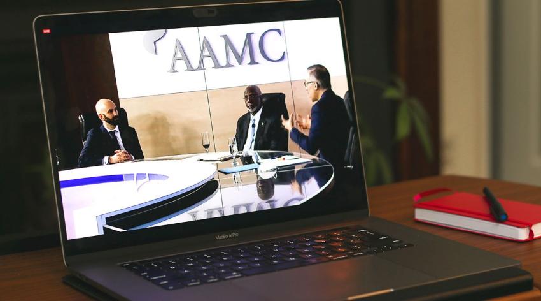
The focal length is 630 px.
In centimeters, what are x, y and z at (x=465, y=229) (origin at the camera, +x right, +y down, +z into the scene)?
(29, 12, 95)

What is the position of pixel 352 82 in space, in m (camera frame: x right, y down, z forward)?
(0.13, -0.11, 1.01)

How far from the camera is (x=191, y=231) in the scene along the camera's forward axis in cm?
88

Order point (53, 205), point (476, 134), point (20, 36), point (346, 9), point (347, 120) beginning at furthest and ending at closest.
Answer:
point (476, 134), point (346, 9), point (20, 36), point (53, 205), point (347, 120)

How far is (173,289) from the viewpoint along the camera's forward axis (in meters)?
0.69

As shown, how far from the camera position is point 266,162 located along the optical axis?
0.94m

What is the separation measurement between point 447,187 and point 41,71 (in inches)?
31.2

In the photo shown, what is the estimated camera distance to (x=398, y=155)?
2561 mm

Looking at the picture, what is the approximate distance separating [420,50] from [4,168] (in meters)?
1.60

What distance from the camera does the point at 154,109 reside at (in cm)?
89

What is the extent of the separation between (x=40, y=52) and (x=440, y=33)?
6.73ft

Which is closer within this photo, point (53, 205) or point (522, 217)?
point (522, 217)

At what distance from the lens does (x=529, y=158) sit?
287cm

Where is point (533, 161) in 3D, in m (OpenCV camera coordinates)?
(1.20, 0.05, 2.87)

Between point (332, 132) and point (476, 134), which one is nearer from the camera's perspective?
point (332, 132)

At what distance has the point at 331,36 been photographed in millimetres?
1003

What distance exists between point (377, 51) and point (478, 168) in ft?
2.71

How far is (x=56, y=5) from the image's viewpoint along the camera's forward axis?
6.34 ft

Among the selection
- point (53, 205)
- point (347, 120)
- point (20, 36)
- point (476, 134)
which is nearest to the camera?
point (347, 120)

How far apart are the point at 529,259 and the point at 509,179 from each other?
231 centimetres

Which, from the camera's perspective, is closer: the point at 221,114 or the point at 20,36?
the point at 221,114

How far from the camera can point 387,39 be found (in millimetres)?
2488

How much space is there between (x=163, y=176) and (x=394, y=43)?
5.87 feet
